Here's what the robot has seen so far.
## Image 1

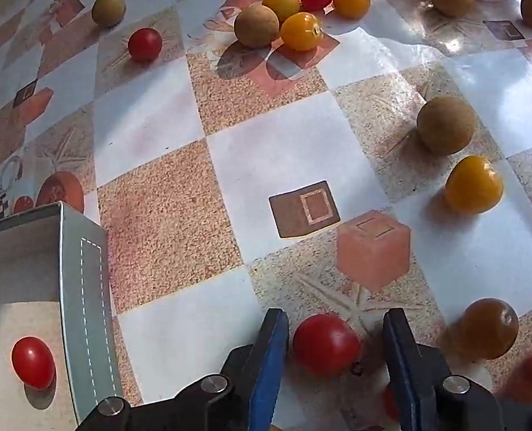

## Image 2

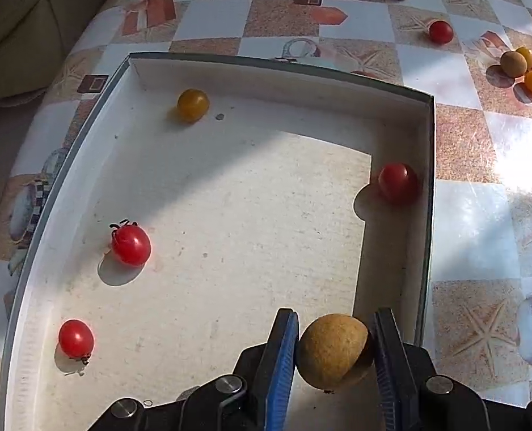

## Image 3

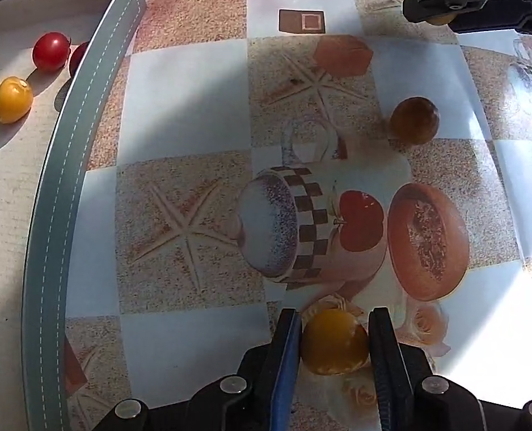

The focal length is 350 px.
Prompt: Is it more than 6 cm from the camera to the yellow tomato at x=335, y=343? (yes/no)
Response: Yes.

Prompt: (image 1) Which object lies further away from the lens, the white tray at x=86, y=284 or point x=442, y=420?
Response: The white tray at x=86, y=284.

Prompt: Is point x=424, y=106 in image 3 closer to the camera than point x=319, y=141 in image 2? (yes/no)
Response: Yes.

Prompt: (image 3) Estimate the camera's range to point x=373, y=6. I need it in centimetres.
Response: 17.8 cm.

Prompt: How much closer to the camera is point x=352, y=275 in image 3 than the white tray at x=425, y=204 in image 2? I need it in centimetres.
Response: 2.3 cm.

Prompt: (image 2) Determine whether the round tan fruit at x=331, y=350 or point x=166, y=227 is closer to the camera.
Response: The round tan fruit at x=331, y=350.

